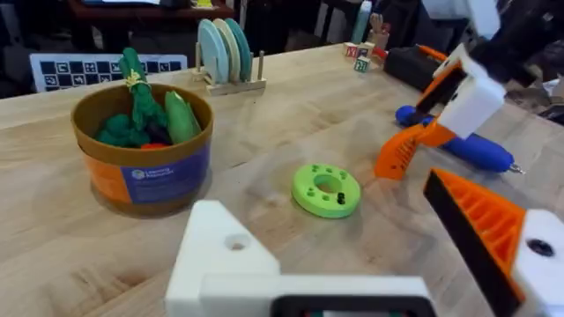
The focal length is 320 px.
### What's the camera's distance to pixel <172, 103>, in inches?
about 14.4 in

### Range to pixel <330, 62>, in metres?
about 0.849 m

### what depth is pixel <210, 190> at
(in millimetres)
about 398 mm

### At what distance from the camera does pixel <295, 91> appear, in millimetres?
about 672 mm

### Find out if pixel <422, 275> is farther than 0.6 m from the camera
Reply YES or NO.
NO

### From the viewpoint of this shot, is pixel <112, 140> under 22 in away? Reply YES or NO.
YES

